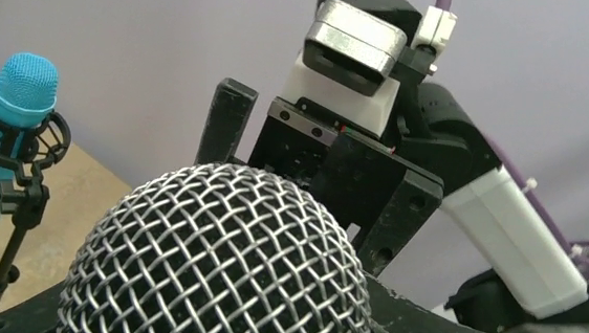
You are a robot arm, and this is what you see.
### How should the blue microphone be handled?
Grip it gently by its body rather than its mesh head, and ease it out of its holder.

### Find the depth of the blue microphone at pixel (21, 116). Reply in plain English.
The image puts the blue microphone at pixel (21, 116) at a depth of 35.0 cm.

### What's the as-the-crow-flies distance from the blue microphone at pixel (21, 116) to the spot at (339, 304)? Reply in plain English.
The direct distance between the blue microphone at pixel (21, 116) and the spot at (339, 304) works out to 36.4 cm.

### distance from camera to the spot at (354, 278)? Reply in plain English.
Seen from the camera, the spot at (354, 278) lies at a depth of 8.1 cm.

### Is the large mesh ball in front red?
No, it's silver.

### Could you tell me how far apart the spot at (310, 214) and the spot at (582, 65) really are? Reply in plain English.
As the crow flies, the spot at (310, 214) to the spot at (582, 65) is 65.1 cm.

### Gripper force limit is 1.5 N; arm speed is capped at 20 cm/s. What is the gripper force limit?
1.5 N

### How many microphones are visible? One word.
Two

